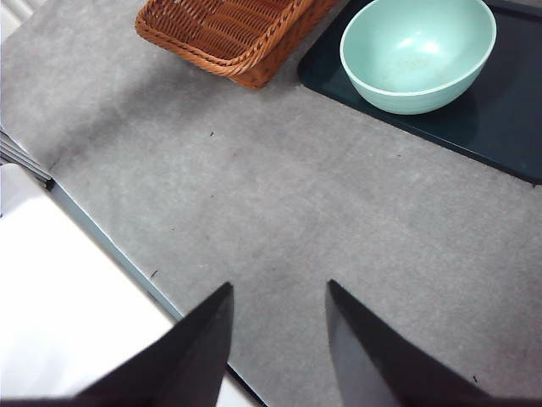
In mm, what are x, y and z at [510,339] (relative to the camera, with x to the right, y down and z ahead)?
(155, 92, 256)

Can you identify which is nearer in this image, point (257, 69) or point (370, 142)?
point (370, 142)

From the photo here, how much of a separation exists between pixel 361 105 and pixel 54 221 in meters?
0.354

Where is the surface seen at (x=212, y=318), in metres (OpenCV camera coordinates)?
(-0.016, 0.029, 0.096)

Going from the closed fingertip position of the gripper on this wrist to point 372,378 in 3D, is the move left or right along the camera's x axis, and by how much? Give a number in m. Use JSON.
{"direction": "right", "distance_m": 0.018}

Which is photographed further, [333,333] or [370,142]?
[370,142]

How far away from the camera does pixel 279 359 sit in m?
0.295

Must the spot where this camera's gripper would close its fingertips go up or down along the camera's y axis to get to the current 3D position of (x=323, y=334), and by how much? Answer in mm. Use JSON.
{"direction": "down", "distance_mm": 71}

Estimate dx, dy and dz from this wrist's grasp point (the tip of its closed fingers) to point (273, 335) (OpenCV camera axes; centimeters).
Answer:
(-0.5, 7.6, 18.1)

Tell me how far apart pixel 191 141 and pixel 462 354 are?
0.319 metres

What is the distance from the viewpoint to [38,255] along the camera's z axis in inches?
16.27

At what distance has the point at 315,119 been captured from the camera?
0.381 m

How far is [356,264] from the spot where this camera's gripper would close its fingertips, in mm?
196

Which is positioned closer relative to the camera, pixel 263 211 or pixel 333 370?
pixel 333 370

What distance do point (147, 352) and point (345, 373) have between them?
4.9 cm

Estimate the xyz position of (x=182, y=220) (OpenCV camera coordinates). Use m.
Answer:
(-0.094, 0.017, 0.378)

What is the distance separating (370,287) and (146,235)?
224mm

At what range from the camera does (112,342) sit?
34.4 cm

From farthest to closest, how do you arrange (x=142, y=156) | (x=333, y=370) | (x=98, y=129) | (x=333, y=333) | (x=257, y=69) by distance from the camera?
(x=98, y=129) > (x=142, y=156) > (x=257, y=69) > (x=333, y=370) > (x=333, y=333)

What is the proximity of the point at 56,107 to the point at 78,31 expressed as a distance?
148mm

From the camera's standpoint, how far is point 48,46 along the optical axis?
0.593m

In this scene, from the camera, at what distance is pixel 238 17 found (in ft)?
1.540

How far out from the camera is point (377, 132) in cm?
35.5

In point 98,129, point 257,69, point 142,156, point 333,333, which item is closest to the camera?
point 333,333

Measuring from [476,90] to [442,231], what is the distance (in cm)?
13.6

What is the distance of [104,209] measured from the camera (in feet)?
1.361

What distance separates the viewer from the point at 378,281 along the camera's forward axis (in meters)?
0.297
